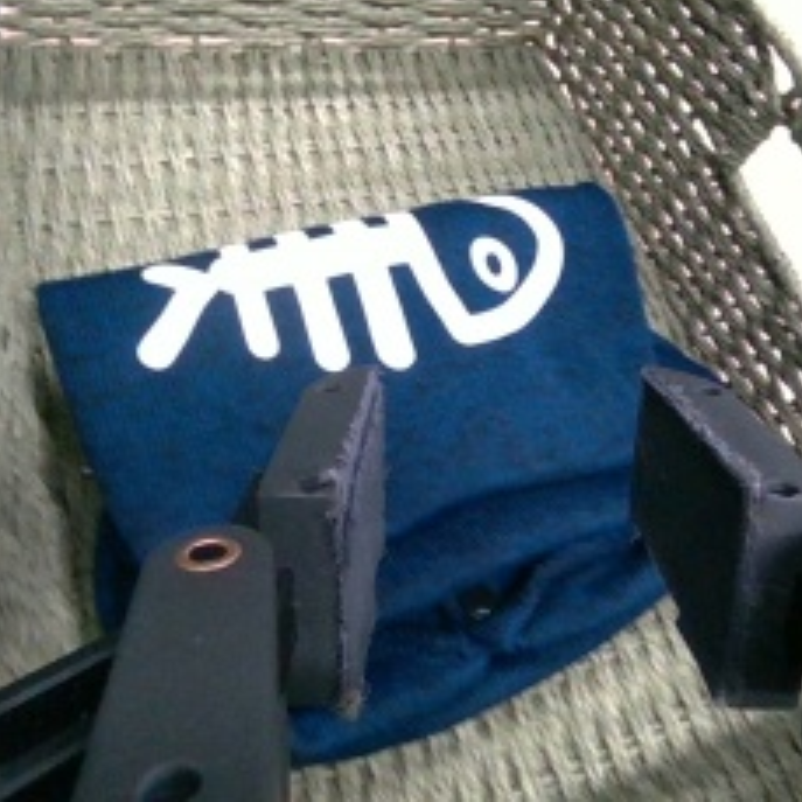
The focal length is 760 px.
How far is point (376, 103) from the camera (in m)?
0.353
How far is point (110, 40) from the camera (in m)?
0.323
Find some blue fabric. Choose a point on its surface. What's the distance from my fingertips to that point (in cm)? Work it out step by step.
Where the fingertips would meet: at (509, 432), depth: about 11.4 cm
Blue fabric: at (467, 292), depth: about 25.4 cm
Ahead = object depth - fingertip depth = 25.4 - 11.4 = 14.0 cm
Right of the fingertips: about -0.2 cm
Down from the fingertips: about -3.7 cm
Distance = sqrt(ahead^2 + right^2 + down^2) = sqrt(14.0^2 + (-0.2)^2 + (-3.7)^2) = 14.5 cm
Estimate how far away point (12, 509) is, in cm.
15.8
